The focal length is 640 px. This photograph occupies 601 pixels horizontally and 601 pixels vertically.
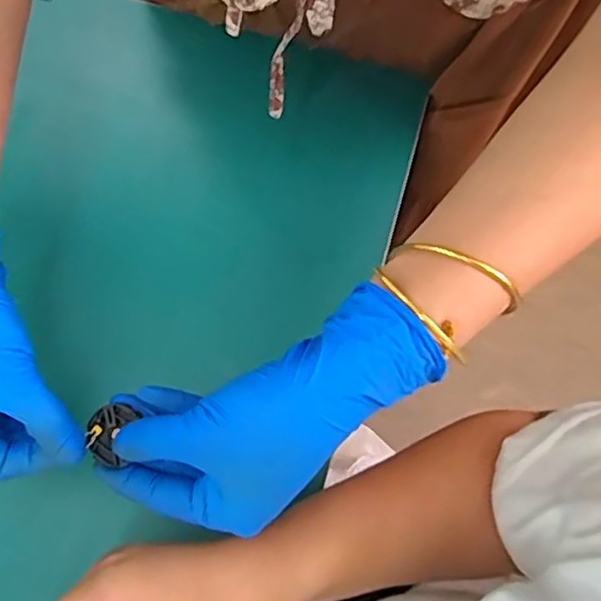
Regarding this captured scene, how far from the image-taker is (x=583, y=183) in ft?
0.970

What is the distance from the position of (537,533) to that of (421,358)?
0.411 feet

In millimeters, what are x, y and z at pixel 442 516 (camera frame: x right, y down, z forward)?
(76, 119, 368)

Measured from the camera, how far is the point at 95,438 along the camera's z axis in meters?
0.324

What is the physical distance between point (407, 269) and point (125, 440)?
0.521ft

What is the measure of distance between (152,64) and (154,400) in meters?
0.342

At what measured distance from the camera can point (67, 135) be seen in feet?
1.706

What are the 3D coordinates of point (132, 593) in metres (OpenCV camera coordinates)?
(-0.078, 0.136, 0.290)

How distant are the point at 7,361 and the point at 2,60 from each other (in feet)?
0.529

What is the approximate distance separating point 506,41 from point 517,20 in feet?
0.061

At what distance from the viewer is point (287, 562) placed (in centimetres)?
31.0

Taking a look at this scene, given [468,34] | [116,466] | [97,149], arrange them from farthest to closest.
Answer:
[97,149] > [468,34] > [116,466]

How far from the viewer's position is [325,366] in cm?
27.4

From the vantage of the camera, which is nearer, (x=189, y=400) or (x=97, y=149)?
(x=189, y=400)

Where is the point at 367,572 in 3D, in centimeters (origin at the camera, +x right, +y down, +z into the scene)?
(3.3, 14.0, 33.9)

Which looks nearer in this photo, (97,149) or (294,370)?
(294,370)

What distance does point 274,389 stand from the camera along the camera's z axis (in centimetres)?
27.5

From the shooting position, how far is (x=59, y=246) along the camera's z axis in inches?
19.20

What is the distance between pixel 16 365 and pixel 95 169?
0.851ft

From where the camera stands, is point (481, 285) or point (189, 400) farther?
point (189, 400)

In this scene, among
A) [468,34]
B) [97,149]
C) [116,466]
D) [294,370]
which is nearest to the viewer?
[294,370]

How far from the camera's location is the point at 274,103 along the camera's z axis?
0.419 meters

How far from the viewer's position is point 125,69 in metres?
0.546
